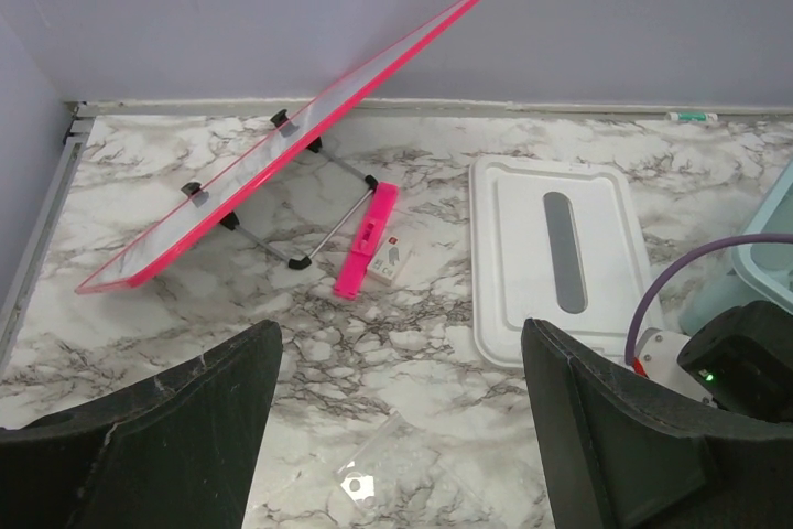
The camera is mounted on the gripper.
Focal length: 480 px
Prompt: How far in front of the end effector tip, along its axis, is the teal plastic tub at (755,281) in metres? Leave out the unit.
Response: 0.169

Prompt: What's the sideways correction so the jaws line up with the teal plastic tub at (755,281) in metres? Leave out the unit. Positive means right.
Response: 0.290

